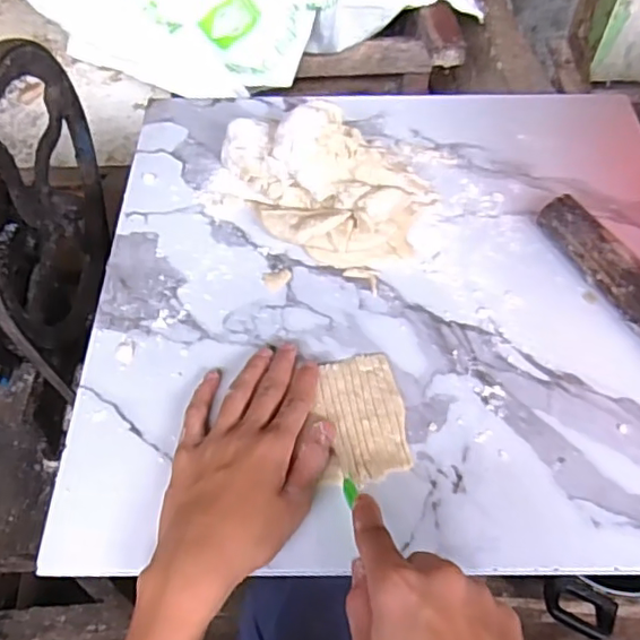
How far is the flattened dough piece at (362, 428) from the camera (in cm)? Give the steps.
Endpoints: (341, 360), (384, 478)
Physical span ~ 8.7 cm
Span in the image = sqrt((384 - 341)**2 + (478 - 360)**2) = 126 px
Focal length ~ 630 px
Distance = focal length * physical span / span in the image = 630 * 8.7 / 126 = 43.5 cm
